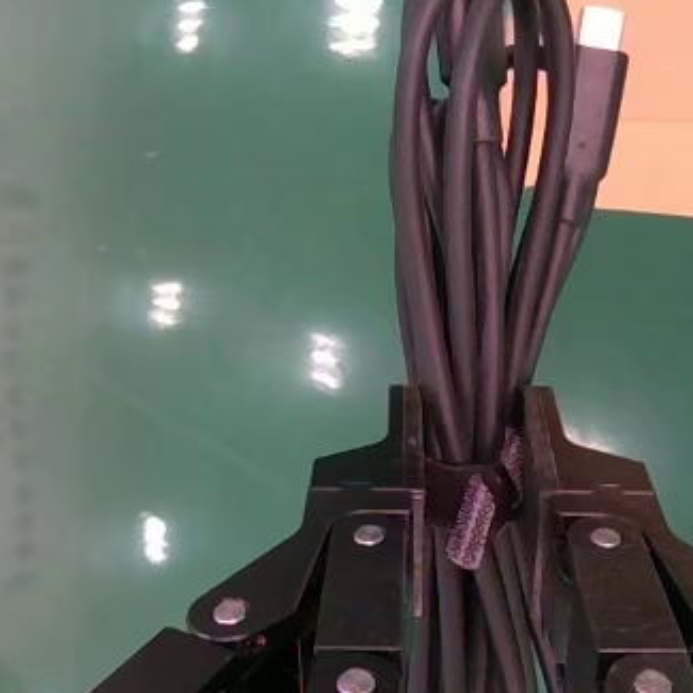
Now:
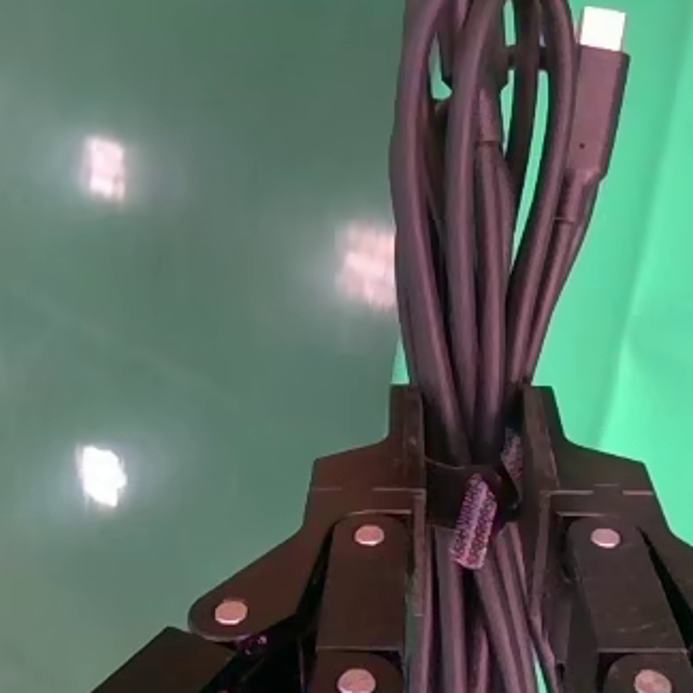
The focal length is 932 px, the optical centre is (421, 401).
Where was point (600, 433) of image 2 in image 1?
out of view
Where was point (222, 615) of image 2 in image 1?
on the gripper
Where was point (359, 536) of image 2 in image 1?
on the gripper
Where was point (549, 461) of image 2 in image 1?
on the gripper
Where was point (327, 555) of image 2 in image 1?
on the gripper
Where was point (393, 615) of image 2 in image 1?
on the gripper
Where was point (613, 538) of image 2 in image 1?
on the gripper
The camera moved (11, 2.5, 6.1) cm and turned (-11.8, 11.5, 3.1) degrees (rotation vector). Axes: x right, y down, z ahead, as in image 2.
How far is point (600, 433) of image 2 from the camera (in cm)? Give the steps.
Same point in image 1: out of view, so can't triangulate
Depth by eye ≈ 40.3 cm
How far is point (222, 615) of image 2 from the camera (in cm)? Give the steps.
Same point in image 1: it moves with the camera, so can't triangulate
Depth by eye ≈ 10.8 cm
